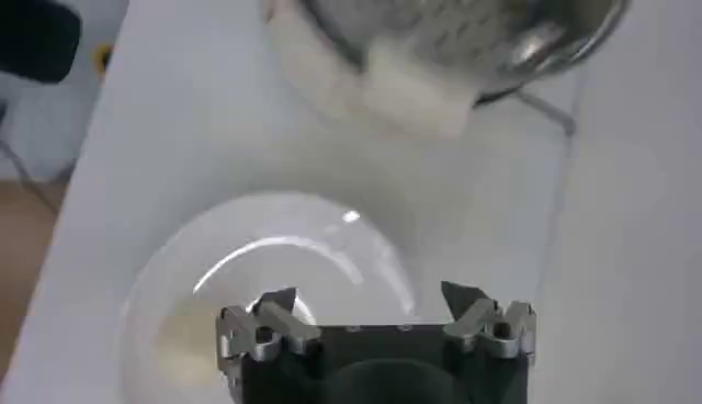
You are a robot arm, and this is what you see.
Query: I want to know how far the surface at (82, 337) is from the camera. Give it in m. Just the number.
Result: 0.335
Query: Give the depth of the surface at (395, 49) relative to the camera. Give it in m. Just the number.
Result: 0.227
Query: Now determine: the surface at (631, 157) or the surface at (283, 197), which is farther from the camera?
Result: surface at (631, 157)
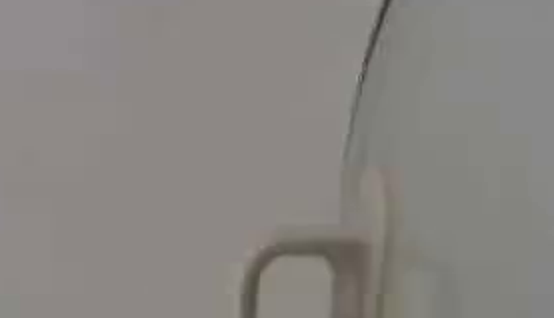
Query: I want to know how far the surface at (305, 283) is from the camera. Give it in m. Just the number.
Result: 0.621
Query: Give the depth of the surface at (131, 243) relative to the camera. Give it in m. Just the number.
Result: 0.617
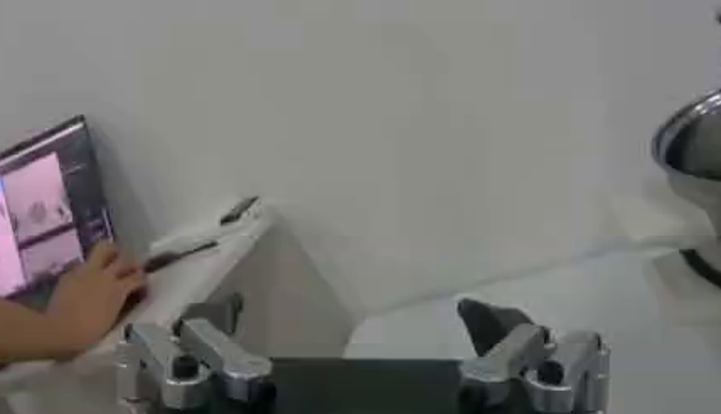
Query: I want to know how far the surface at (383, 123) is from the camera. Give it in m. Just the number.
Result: 0.757
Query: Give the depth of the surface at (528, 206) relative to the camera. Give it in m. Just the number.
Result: 0.760
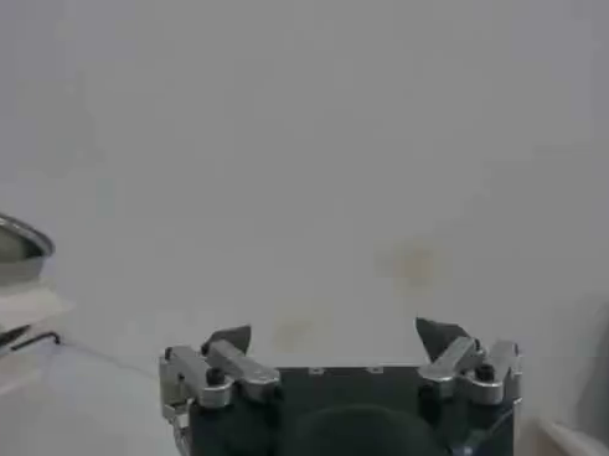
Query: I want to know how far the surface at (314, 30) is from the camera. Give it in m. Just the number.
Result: 0.629
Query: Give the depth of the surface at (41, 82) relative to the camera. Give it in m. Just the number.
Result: 0.679
